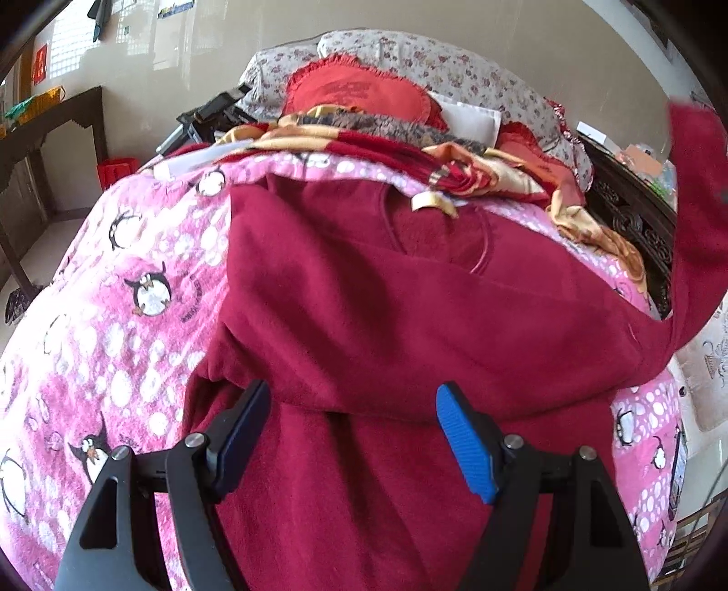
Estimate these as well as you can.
Seen from the camera, of the spot at pixel column 153, row 402 and the spot at pixel column 297, row 187 the further one is the spot at pixel column 297, row 187.
Seen from the camera, of the spot at pixel column 382, row 142 and the spot at pixel column 463, row 259 the further one is the spot at pixel column 382, row 142.
Seen from the camera, of the spot at pixel column 290, row 207 and the spot at pixel column 349, row 403 the further one is the spot at pixel column 290, row 207.
The distance between the lens and the spot at pixel column 173, row 385 is 0.149 m.
The spot at pixel column 382, row 142 lies at a distance from the spot at pixel column 297, row 187 of about 0.144 m.
